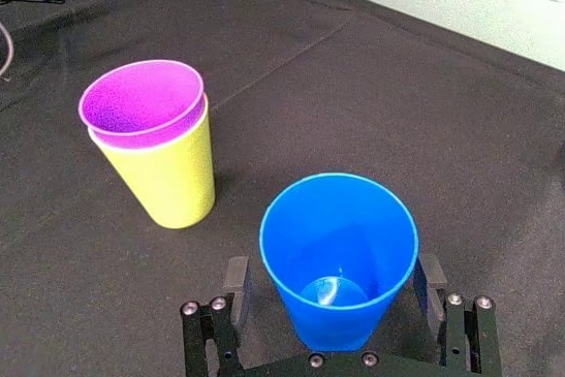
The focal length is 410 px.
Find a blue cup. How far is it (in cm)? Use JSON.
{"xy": [338, 237], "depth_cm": 21.3}
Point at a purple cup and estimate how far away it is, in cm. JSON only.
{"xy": [143, 104], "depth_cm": 24.3}
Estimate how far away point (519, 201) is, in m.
0.276
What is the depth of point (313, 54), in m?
0.411
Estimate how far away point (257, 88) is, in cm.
37.1
